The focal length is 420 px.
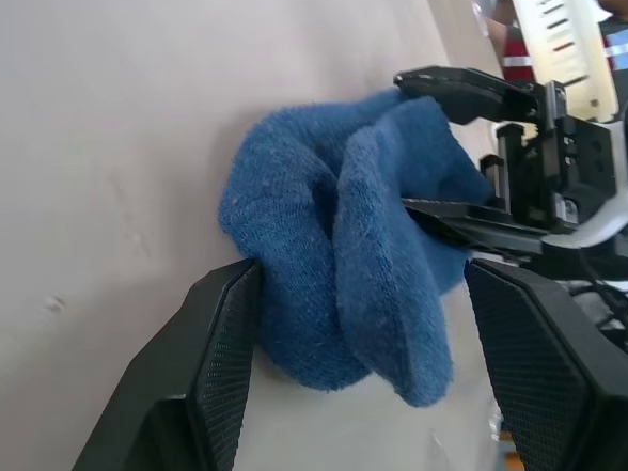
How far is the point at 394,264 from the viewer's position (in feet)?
0.310

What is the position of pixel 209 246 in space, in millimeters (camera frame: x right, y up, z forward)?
(-25, -3, 100)

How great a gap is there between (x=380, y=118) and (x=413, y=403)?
4.12 inches

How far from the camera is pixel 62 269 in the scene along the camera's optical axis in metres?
0.077

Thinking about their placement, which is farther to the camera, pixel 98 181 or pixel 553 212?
pixel 553 212

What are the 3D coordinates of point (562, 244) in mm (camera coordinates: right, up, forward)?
(118, -4, 195)

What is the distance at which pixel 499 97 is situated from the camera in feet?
0.653

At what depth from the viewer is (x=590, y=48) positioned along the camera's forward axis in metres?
0.303

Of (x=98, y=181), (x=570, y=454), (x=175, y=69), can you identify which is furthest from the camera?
(x=175, y=69)

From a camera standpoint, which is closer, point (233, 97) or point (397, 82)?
point (233, 97)

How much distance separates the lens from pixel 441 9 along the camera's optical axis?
34.8 cm

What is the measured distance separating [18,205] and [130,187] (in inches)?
0.86

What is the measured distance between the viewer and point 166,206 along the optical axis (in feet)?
0.314

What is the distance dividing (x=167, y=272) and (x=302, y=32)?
115mm

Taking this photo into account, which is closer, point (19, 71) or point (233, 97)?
point (19, 71)

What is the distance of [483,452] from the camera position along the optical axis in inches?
8.47

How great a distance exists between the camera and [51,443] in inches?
2.69

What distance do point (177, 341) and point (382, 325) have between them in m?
0.043

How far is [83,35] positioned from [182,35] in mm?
28

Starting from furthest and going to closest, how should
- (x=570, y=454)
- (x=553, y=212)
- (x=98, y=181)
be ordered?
(x=553, y=212)
(x=98, y=181)
(x=570, y=454)

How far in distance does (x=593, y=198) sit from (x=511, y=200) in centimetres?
3.4

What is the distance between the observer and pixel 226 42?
0.408 ft

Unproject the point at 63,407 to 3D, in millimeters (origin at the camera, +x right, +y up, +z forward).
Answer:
(-43, -29, 71)
